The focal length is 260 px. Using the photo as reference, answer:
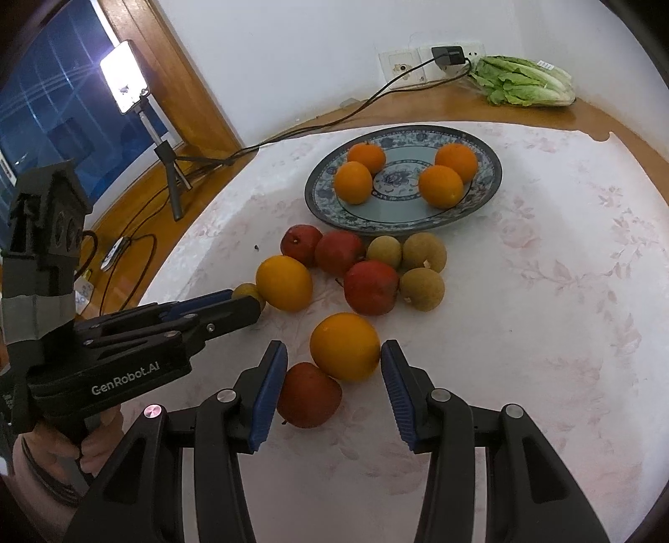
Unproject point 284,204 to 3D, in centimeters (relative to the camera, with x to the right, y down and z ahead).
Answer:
(-5.3, -8.0, 26.2)

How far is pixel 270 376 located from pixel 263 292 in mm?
77

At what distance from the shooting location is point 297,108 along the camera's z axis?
43.8cm

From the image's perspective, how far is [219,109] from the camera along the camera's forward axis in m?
0.39

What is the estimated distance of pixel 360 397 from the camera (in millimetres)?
127

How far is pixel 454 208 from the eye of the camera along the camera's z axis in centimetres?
16.9

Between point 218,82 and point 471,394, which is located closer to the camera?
point 471,394

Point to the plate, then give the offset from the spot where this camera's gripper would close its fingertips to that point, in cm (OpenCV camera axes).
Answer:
[318, 205], offset (-1.5, -10.1, 8.5)

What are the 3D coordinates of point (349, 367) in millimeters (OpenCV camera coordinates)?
(7, 40, 116)

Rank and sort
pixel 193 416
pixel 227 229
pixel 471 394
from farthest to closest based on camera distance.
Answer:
pixel 227 229 > pixel 471 394 > pixel 193 416

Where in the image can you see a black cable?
(335, 121)

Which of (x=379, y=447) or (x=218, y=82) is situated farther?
(x=218, y=82)

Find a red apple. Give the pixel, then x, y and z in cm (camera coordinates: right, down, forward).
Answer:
(307, 395), at (-1.2, 5.2, 11.0)

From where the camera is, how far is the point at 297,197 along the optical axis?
260 millimetres

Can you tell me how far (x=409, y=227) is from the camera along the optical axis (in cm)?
16.8

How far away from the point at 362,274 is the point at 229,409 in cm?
9.5

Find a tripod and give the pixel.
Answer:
(126, 79)

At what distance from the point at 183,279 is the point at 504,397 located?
0.30m

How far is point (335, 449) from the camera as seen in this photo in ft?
0.37

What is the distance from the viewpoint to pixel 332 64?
1.228 ft
